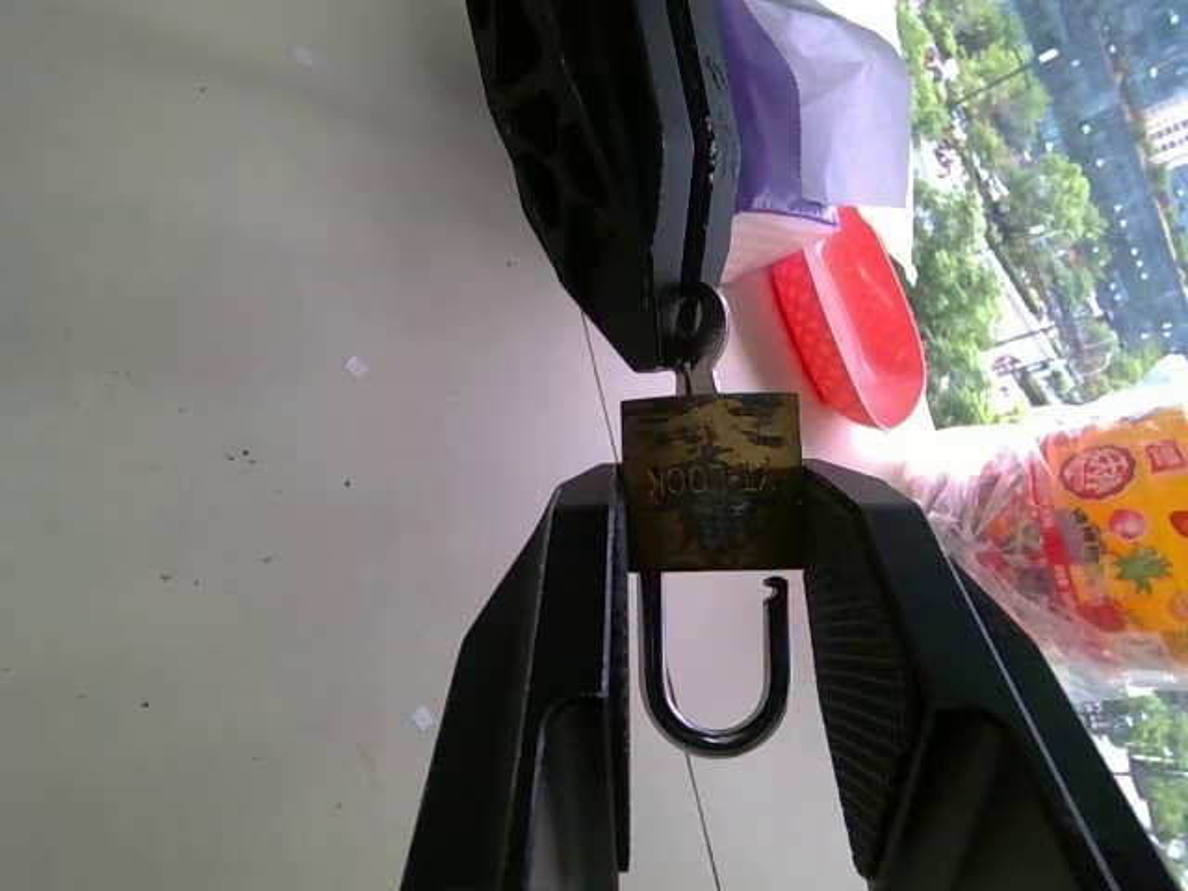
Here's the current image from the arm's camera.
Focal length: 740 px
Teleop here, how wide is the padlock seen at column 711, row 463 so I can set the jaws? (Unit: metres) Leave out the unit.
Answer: 0.022
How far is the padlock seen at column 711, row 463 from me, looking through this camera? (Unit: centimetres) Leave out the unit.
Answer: 9.4
